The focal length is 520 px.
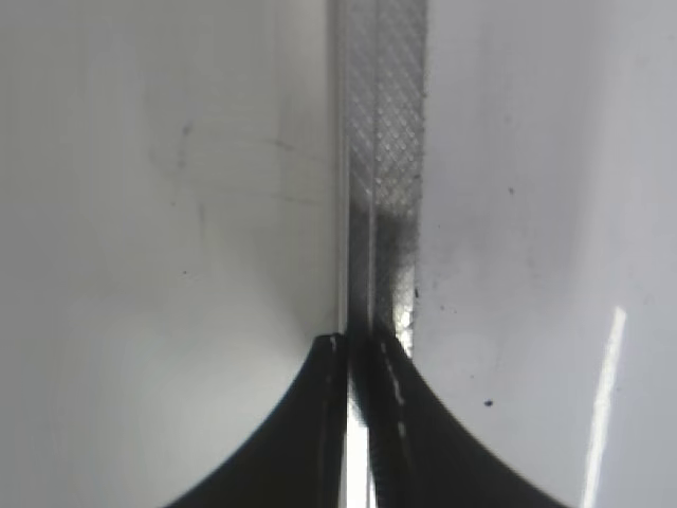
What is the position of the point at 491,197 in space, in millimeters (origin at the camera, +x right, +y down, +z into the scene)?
(34, -9, 116)

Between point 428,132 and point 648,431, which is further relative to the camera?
point 648,431

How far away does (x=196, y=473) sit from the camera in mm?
125

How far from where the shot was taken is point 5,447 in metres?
0.118

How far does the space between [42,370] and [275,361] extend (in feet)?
0.165

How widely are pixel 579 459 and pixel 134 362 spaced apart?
0.372 feet

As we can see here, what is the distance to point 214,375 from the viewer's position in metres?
0.119

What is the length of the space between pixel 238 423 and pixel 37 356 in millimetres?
46

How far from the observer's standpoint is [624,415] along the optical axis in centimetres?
13.5

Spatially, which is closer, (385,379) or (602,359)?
(385,379)

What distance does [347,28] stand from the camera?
0.104m

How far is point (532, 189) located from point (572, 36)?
0.107ft

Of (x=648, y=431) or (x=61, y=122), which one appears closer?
(x=61, y=122)

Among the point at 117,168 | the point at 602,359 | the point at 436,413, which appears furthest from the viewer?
the point at 602,359

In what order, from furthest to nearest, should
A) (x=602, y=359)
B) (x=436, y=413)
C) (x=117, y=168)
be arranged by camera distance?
(x=602, y=359)
(x=117, y=168)
(x=436, y=413)

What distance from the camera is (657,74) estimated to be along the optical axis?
113mm

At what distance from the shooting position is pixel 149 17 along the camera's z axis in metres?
0.100

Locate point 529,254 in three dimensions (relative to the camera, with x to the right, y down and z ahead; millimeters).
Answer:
(44, 4, 120)

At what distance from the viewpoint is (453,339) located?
122mm

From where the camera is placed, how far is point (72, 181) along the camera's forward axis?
10.5cm

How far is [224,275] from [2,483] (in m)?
0.071

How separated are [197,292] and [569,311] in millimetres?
87

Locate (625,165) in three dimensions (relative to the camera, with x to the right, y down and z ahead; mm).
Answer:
(64, -16, 118)
